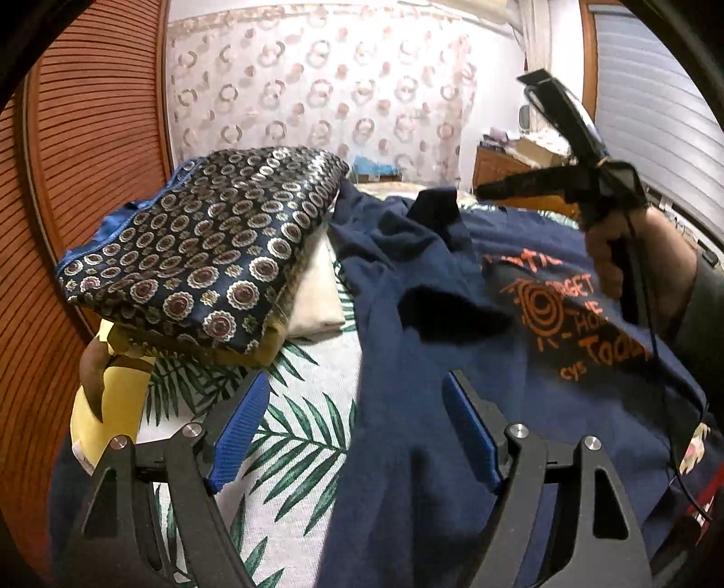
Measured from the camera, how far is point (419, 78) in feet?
4.863

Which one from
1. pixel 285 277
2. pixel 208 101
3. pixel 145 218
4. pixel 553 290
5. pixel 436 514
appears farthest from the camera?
pixel 208 101

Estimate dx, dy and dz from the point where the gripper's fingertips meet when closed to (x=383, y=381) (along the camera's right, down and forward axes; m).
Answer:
(0.017, 0.009, 0.027)

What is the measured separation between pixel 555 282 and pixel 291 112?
196.4cm

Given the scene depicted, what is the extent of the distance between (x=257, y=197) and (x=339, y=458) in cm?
17.6

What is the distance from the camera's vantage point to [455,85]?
151.2cm

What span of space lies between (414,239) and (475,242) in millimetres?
102

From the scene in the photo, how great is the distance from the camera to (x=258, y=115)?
152.4cm

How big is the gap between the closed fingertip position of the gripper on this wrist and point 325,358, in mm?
50

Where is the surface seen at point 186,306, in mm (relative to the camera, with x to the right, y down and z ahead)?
(-78, 0, 113)

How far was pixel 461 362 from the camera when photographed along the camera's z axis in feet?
0.557

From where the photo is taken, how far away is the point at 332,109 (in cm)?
159.6

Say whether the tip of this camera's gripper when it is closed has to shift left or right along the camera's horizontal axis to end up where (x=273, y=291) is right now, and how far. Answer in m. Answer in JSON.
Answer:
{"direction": "left", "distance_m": 0.041}

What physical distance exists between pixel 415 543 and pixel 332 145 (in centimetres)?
211.3

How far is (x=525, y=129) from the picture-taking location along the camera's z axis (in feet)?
5.390

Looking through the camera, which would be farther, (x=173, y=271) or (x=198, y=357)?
(x=198, y=357)

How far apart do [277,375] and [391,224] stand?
0.178 m

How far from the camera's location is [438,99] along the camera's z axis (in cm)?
159.0

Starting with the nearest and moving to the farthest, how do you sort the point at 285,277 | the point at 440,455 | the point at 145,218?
the point at 440,455 → the point at 285,277 → the point at 145,218

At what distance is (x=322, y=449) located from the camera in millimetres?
131

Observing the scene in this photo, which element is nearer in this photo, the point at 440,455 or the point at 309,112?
the point at 440,455

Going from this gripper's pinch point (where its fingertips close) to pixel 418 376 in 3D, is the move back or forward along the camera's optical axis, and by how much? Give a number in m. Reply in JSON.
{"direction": "forward", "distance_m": 0.030}

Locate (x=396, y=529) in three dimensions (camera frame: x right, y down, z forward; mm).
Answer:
(17, 96, 91)

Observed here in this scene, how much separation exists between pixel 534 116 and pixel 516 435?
93.61 inches

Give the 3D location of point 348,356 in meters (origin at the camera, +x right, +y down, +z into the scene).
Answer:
(-0.004, 0.032, 0.178)

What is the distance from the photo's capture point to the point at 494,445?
6.7cm

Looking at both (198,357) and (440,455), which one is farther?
(198,357)
